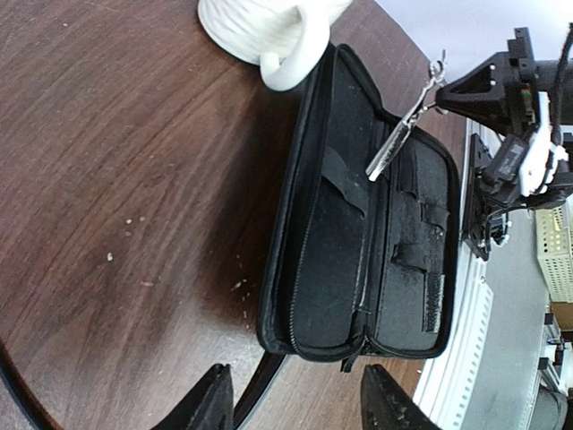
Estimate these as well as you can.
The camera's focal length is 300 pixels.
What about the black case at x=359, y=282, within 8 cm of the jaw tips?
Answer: no
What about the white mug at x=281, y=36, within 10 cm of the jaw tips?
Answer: no
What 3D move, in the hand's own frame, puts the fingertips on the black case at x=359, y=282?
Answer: right by 4.4 cm; down by 3.6 cm; forward by 10.9 cm
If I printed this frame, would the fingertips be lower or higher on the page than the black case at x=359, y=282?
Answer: lower
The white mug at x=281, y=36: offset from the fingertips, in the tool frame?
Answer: left by 1.1 cm; up by 13.0 cm; forward by 15.1 cm
